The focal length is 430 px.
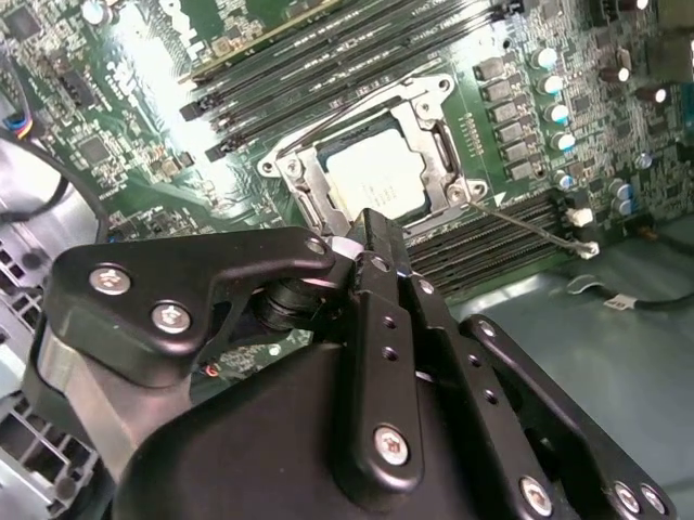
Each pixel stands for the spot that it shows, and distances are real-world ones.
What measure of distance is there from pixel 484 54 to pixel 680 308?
147mm

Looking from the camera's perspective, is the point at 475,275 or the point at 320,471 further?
the point at 475,275

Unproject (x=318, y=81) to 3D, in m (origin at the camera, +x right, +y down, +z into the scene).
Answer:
(-0.013, -0.083, 0.201)

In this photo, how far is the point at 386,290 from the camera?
0.367 feet

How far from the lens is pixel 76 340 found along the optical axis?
6.7 centimetres

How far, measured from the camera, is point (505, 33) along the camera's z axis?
0.639ft

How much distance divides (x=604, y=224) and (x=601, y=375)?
94mm

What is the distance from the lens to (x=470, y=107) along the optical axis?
0.209 meters

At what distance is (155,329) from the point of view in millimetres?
66

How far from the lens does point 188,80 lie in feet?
0.661

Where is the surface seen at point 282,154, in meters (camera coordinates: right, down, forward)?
(-0.031, -0.052, 0.214)

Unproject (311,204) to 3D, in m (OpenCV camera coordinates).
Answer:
(-0.017, -0.028, 0.224)

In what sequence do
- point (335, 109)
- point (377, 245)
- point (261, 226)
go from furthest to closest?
point (261, 226)
point (335, 109)
point (377, 245)

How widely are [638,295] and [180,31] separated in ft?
0.819

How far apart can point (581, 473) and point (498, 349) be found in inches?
1.31

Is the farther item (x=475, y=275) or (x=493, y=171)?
(x=475, y=275)

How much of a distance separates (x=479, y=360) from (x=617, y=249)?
191mm

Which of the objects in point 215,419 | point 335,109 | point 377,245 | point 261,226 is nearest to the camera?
point 215,419

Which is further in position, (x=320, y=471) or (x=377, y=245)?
(x=377, y=245)

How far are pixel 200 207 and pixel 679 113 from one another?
249 millimetres

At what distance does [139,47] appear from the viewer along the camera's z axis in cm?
19.5

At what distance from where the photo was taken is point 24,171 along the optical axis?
23.3cm

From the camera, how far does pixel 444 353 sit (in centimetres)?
9.6
